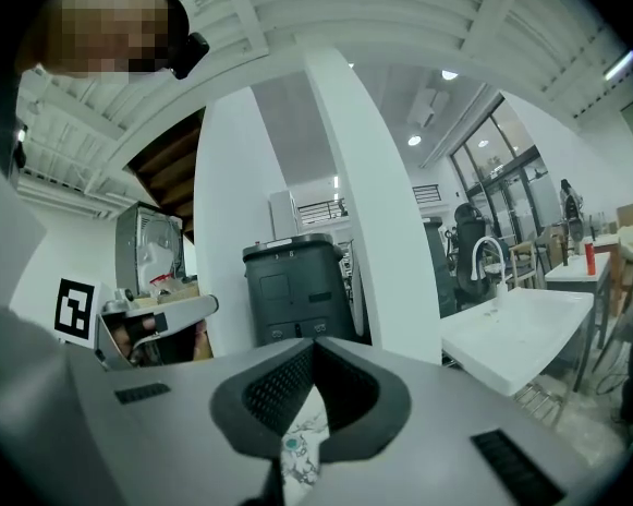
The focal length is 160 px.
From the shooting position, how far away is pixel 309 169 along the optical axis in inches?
221.06

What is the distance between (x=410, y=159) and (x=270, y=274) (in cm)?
700.7

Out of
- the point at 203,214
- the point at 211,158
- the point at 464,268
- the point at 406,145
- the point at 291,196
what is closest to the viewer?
the point at 203,214

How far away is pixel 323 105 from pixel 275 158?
98.16 inches

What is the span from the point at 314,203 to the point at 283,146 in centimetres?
235.8

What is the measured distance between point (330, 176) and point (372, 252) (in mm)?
6474

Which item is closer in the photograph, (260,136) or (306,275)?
(306,275)

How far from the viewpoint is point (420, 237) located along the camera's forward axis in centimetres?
47.3

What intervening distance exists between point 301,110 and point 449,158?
18.170ft

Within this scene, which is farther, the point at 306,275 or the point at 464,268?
the point at 464,268

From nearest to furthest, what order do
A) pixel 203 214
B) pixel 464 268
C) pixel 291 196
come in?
pixel 203 214 < pixel 464 268 < pixel 291 196

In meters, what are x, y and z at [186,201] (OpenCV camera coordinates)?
(-1.756, -0.716, 1.850)

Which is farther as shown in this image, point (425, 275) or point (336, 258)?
point (336, 258)

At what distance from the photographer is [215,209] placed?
0.915 meters

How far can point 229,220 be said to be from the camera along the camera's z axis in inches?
41.80

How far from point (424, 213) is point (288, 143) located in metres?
5.164

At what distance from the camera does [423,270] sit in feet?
1.521

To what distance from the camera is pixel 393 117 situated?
3835mm

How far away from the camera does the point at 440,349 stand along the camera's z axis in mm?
431

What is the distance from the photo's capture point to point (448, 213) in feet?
16.538

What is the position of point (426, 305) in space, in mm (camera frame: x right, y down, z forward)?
(351, 166, 452)

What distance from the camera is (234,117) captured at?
4.156 ft

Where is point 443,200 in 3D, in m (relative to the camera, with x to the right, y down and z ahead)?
(4.790, -2.027, 5.156)
